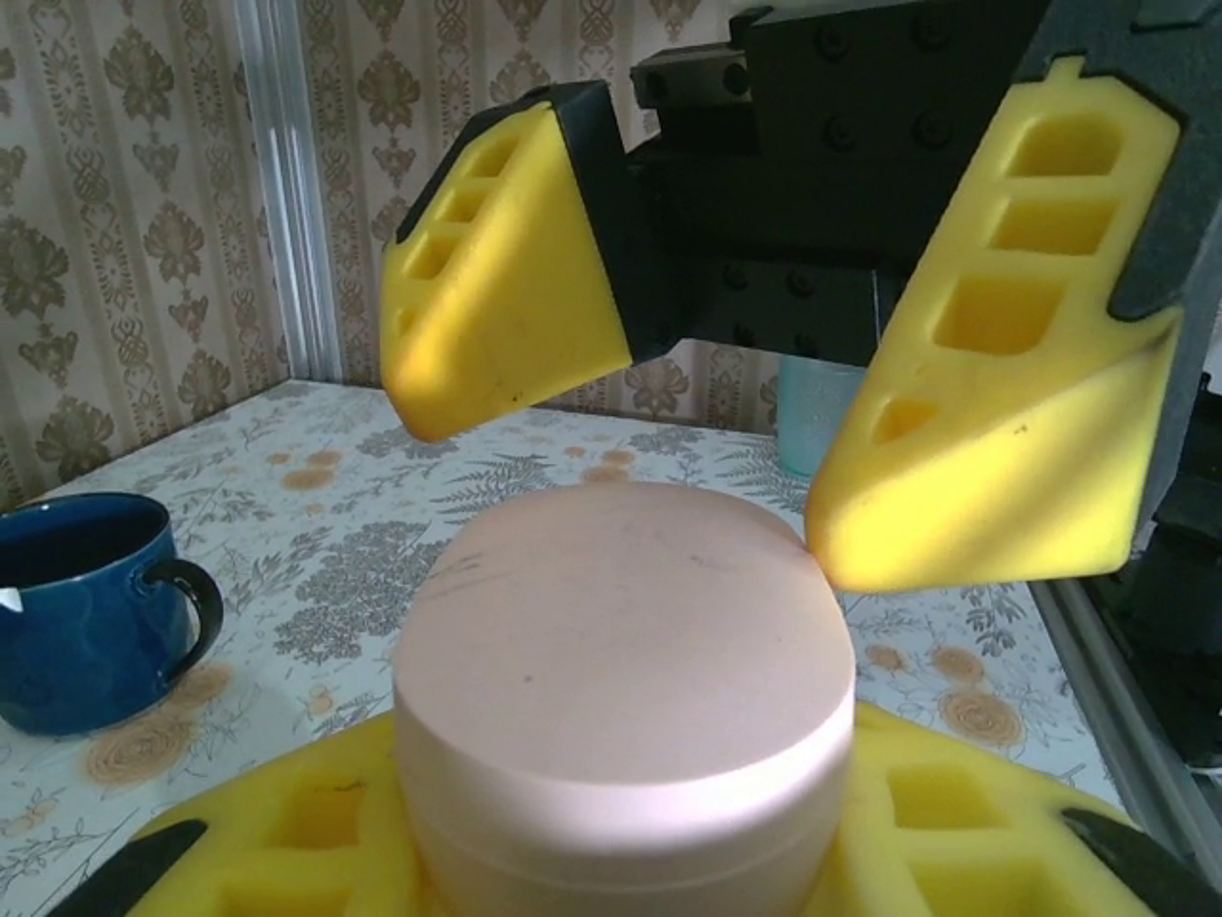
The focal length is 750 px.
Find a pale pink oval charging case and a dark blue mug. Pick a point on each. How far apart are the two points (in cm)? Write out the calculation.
Pale pink oval charging case: pixel (625, 654), depth ≈ 5.7 cm
Dark blue mug: pixel (96, 644), depth ≈ 32.5 cm
Gap across the image ≈ 24.1 cm
Depth gap = 32.5 − 5.7 = 26.8 cm
Total distance = √(gap across the image² + depth gap²) = √(24.1² + 26.8²) = 36.0 cm
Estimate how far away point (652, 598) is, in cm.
6.4
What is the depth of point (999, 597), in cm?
46.6
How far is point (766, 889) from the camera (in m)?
0.051
